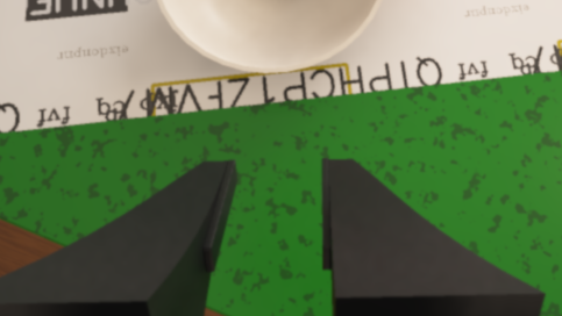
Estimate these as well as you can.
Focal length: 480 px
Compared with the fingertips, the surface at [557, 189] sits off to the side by 16.6 centimeters right.
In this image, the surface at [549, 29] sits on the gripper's right.
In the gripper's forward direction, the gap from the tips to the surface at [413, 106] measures 19.9 centimeters.
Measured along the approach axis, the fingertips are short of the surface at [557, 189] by 16.4 centimeters.
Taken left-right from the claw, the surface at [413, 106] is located 7.3 centimeters right.
